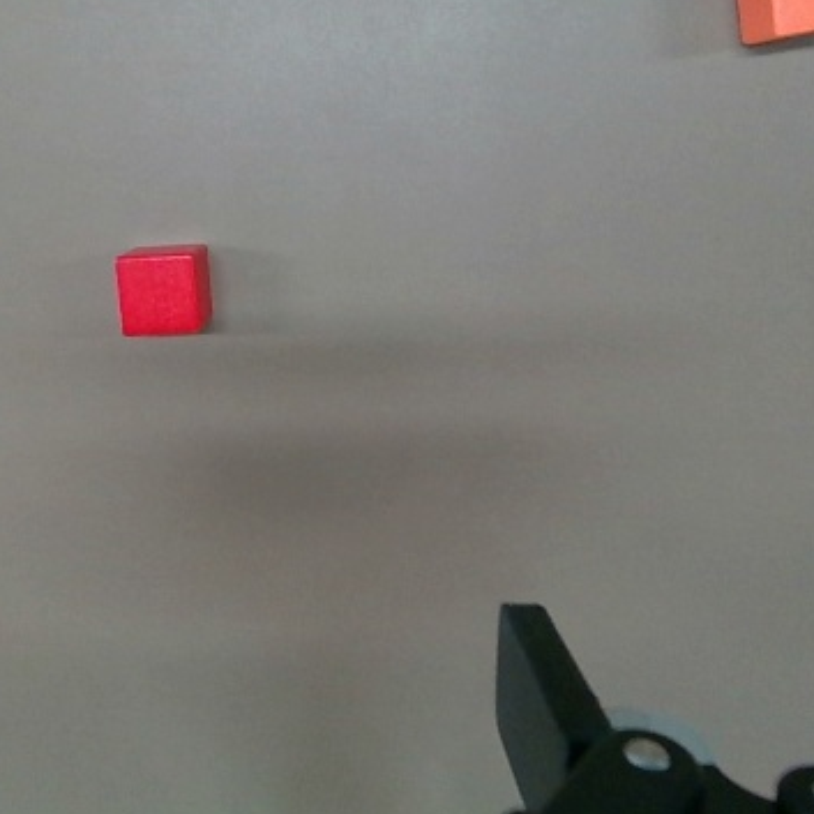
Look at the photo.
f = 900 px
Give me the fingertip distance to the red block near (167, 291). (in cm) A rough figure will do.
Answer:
38
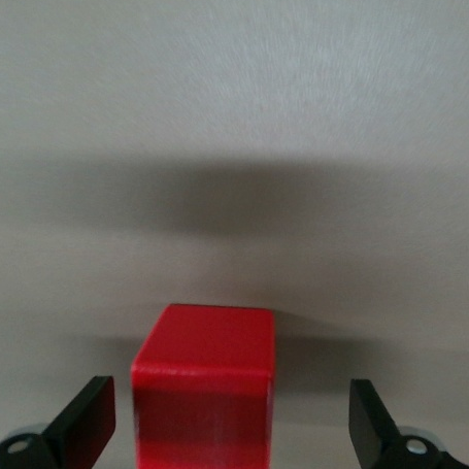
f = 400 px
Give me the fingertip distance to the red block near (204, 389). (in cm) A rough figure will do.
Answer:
4
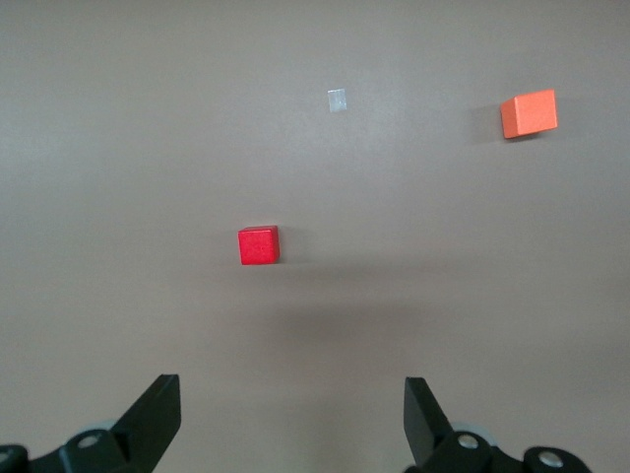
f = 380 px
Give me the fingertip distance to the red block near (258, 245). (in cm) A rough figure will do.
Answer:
39
